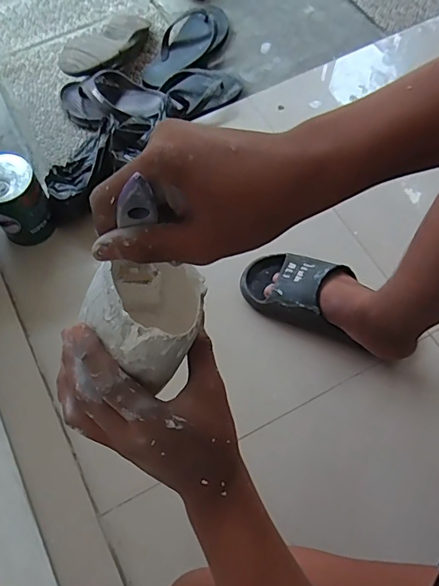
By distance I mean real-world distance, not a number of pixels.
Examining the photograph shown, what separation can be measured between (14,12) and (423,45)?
3.112ft

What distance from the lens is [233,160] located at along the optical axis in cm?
25.5

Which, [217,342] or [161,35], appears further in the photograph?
[161,35]

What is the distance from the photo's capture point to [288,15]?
109.4 centimetres

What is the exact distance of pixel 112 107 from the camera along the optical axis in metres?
0.93

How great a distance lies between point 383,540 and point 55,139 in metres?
0.95

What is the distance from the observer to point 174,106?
92.9 centimetres

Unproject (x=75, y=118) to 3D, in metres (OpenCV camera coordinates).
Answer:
(-0.304, -0.365, 0.982)

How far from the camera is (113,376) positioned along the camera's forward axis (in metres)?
0.30

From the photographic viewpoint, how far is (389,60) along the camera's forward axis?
1.04 m

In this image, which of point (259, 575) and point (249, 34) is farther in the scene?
point (249, 34)

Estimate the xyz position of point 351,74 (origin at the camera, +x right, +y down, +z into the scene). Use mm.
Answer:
(277, -461, 1034)

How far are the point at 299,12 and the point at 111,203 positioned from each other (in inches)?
41.25

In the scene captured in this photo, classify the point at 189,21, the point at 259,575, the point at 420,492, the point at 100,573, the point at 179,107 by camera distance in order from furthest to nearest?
the point at 189,21
the point at 179,107
the point at 420,492
the point at 100,573
the point at 259,575

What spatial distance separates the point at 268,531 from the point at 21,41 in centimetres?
117.3

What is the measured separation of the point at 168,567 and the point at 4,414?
0.33 meters

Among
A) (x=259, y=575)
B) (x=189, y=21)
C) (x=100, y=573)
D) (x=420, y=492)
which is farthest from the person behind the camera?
(x=189, y=21)

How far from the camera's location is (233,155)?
0.839 ft

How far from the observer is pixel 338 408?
2.481ft

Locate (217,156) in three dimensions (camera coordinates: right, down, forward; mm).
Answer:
(-2, -72, 254)

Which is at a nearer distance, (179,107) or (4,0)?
(179,107)

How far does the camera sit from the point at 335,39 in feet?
3.55
